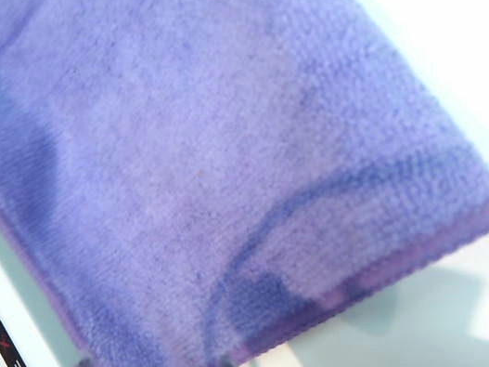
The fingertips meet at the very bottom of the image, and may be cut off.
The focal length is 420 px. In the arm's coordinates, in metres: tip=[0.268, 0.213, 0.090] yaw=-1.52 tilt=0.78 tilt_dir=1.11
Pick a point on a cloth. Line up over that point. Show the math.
Cloth: pixel (212, 159)
Going straight down, the gripper lands at: (272, 292)
Gap right in the image: about -0.025 m
Gap up in the image: about 0.039 m
Image right, in the arm's axes = (cos(yaw), sin(yaw)) = (cos(-1.52), sin(-1.52)) = (0.051, -0.999)
Image up, in the arm's axes = (-sin(yaw), cos(yaw)) = (0.999, 0.051)
Move = gap right * image right + gap up * image up = -0.025 * (0.051, -0.999) + 0.039 * (0.999, 0.051) = (0.038, 0.027) m
Goal = tip + move = (0.268, 0.213) + (0.038, 0.027) = (0.306, 0.240) m
Distance to move = sqrt(0.038^2 + 0.027^2) = 0.047 m
Lined up already (within 0.02 m)? 0.047 >= 0.02, so no
